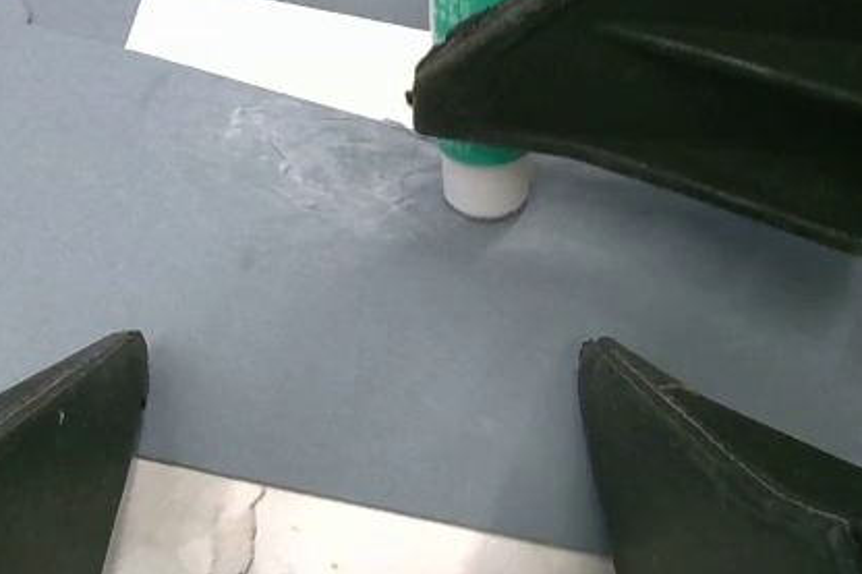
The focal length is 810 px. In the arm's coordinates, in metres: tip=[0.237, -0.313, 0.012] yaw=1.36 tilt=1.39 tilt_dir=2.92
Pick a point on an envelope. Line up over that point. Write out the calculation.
Envelope: at (361, 347)
Spot straight below the gripper: (359, 367)
Gap right in the picture ≈ 0.000 m
Gap up in the picture ≈ 0.004 m
Picture right, in the arm's axes = (cos(yaw), sin(yaw)) = (cos(1.36), sin(1.36)) = (0.209, 0.978)
Picture up, in the arm's axes = (-sin(yaw), cos(yaw)) = (-0.978, 0.209)
Move = gap right · picture right + gap up · picture up = 0.000 · (0.209, 0.978) + 0.004 · (-0.978, 0.209) = (-0.004, 0.001) m
Goal = tip + move = (0.237, -0.313) + (-0.004, 0.001) = (0.233, -0.312) m
Distance to move = √((-0.004)² + 0.001²) = 0.004 m
Lined up before moving (within 0.02 m)? 0.004 < 0.02, so yes
